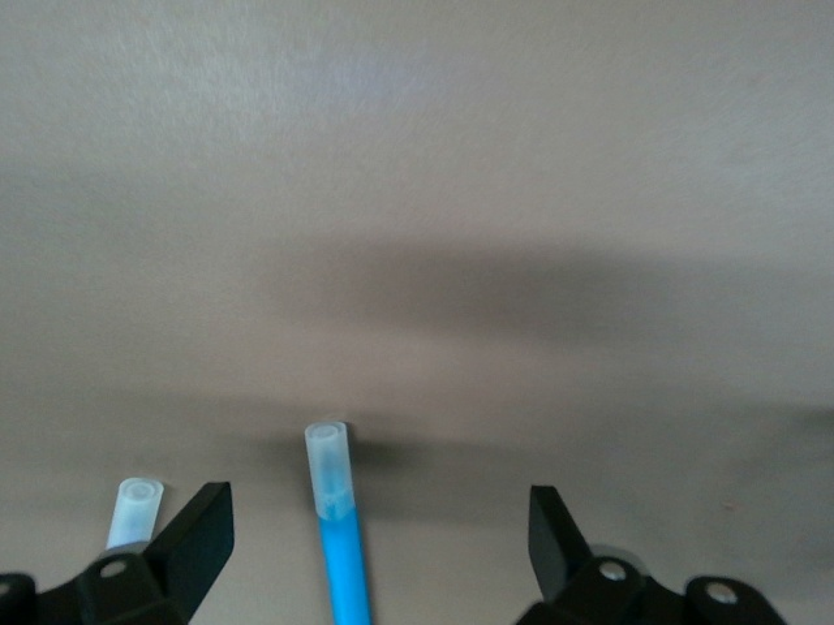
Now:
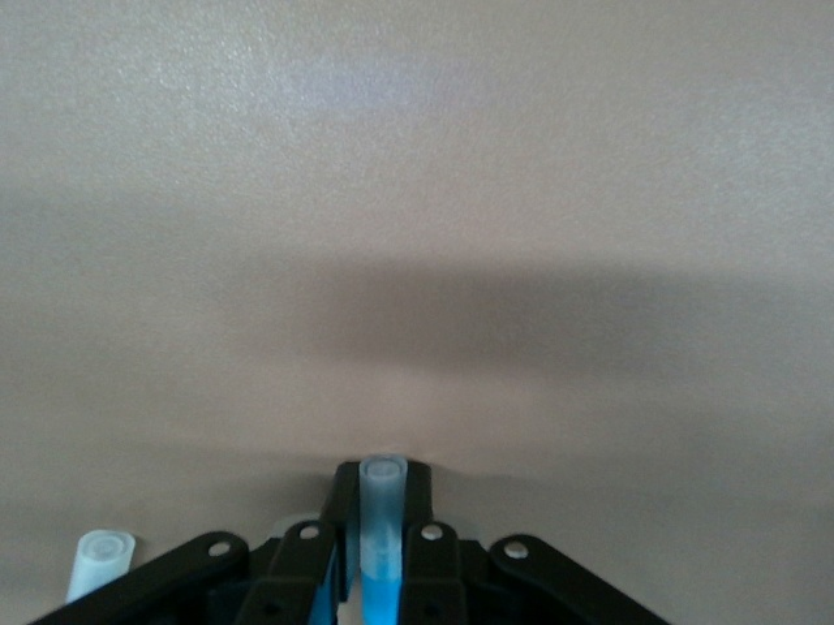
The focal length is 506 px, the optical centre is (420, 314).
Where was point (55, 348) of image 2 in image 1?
[98, 328]
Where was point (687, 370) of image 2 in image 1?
[615, 351]
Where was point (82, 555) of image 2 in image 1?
[123, 496]
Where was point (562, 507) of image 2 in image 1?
[513, 461]
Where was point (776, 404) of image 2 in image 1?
[686, 380]
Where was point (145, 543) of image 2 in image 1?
[172, 489]
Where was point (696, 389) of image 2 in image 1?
[622, 367]
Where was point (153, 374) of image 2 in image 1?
[179, 350]
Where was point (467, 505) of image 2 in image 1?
[436, 459]
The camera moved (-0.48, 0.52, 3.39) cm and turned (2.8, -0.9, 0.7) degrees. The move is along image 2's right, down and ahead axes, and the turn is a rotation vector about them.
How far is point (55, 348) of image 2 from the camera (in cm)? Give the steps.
Same point in image 1: (98, 328)
Lens distortion: small
Corrected for the turn = (98, 328) rotated by (-2.8, 0.9, -0.7) degrees = (109, 356)
Shift in x = 109 - 55 = 54 px
Pixels from centre = 109 - 420 = -311 px
Depth = (focal length · move right - pixels from centre · move ahead) / shift = (506 · (-0.48) - (-311) · 3.39) / 54 = (-242.88 - (-1054.29)) / 54 = 811.41 / 54 = 15.0 cm
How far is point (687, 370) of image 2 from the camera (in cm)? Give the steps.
Same point in image 1: (615, 351)
Lens distortion: small
Corrected for the turn = (615, 351) rotated by (-2.8, 0.9, -0.7) degrees = (626, 374)
Shift in x = 626 - 687 = -61 px
Pixels from centre = 626 - 420 = 206 px
Depth = (focal length · move right - pixels from centre · move ahead) / shift = (506 · (-0.48) - 206 · 3.39) / (-61) = (-242.88 - 698.34) / (-61) = -941.22 / (-61) = 15.4 cm
